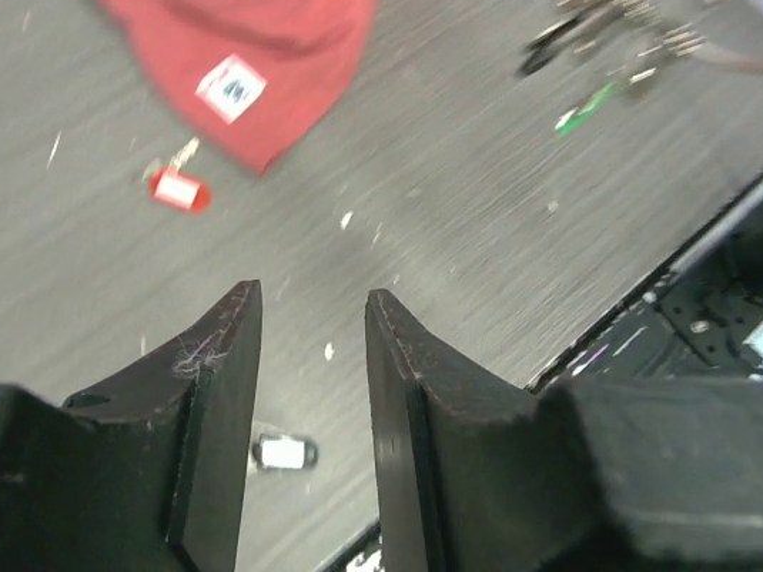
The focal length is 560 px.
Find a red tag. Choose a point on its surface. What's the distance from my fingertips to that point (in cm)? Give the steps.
Where the fingertips would meet: at (311, 295), depth: about 14.9 cm
Red tag: at (171, 187), depth: about 44.2 cm
Forward = object depth - fingertip depth = 44.2 - 14.9 = 29.3 cm
Right of the fingertips: about -11.5 cm
Down from the fingertips: about -5.2 cm
Distance = sqrt(forward^2 + right^2 + down^2) = sqrt(29.3^2 + (-11.5)^2 + (-5.2)^2) = 31.9 cm
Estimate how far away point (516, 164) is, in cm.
49.2
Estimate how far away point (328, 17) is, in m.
0.48
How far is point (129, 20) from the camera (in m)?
0.46
